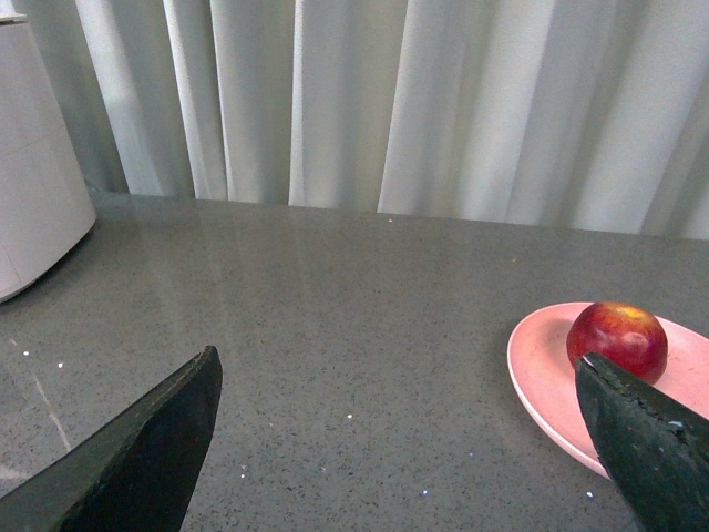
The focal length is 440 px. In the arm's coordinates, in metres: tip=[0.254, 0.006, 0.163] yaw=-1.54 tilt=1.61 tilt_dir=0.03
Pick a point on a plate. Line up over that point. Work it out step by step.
Plate: at (542, 371)
Going straight down, the gripper lands: below the picture
Error right in the picture ≈ 0.180 m
Error up in the picture ≈ 0.253 m
Picture right, in the arm's axes = (cos(yaw), sin(yaw)) = (cos(-1.54), sin(-1.54)) = (0.031, -1.000)
Picture up, in the arm's axes = (-sin(yaw), cos(yaw)) = (1.000, 0.031)
Move = error right × picture right + error up × picture up = 0.180 × (0.031, -1.000) + 0.253 × (1.000, 0.031) = (0.259, -0.172) m
Goal = tip + move = (0.254, 0.006) + (0.259, -0.172) = (0.513, -0.166) m
Length of the move = √(0.259² + (-0.172)²) = 0.311 m
Lined up to begin with (within 0.02 m)? 0.311 ≥ 0.02, so no
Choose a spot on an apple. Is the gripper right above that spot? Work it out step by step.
Apple: at (617, 336)
Going straight down, the gripper lands: below the picture
Error right in the picture ≈ 0.225 m
Error up in the picture ≈ 0.231 m
Picture right, in the arm's axes = (cos(yaw), sin(yaw)) = (cos(-1.54), sin(-1.54)) = (0.031, -1.000)
Picture up, in the arm's axes = (-sin(yaw), cos(yaw)) = (1.000, 0.031)
Move = error right × picture right + error up × picture up = 0.225 × (0.031, -1.000) + 0.231 × (1.000, 0.031) = (0.238, -0.218) m
Goal = tip + move = (0.254, 0.006) + (0.238, -0.218) = (0.492, -0.212) m
Length of the move = √(0.238² + (-0.218)²) = 0.323 m
Lined up (within 0.02 m)? 0.323 ≥ 0.02, so no
